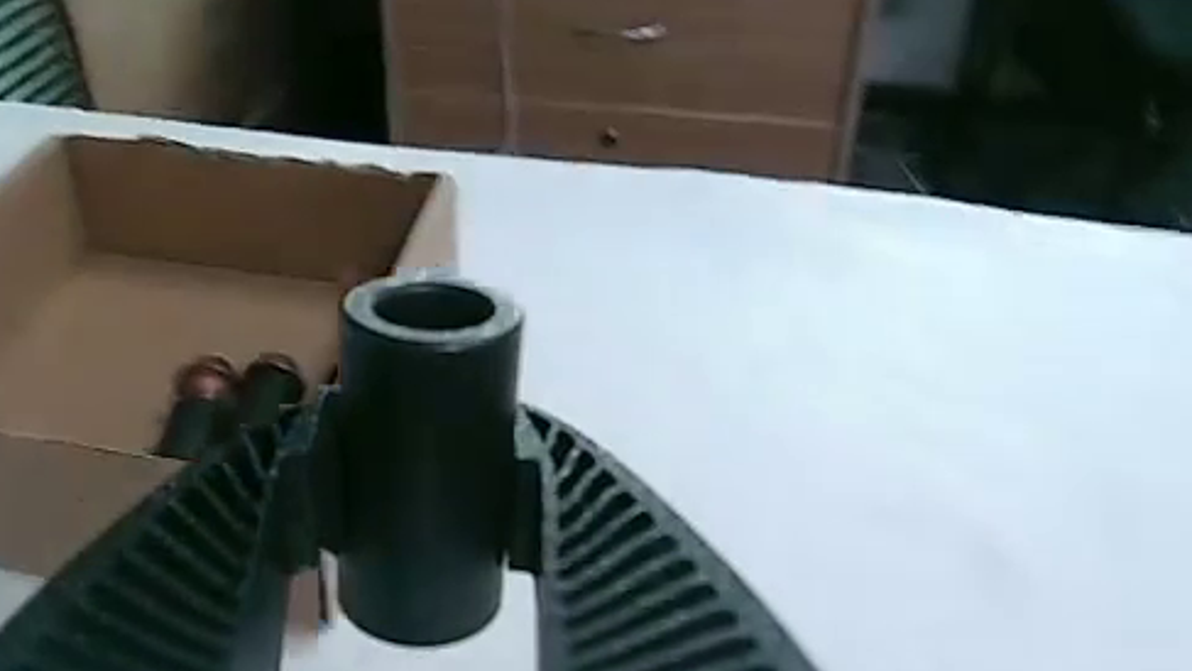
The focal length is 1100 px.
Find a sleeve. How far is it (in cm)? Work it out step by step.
Location: (432, 515)
Edges: (416, 645), (423, 275)
Apparent span = √((423 − 416)² + (645 − 275)²) = 370 px
Actual span ≈ 4.5 cm
Depth = focal length × actual span ÷ apparent span = 1100 × 4.5 ÷ 370 = 13.4 cm
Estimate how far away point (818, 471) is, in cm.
33.7
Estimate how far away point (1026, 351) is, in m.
0.391
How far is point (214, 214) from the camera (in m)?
0.406
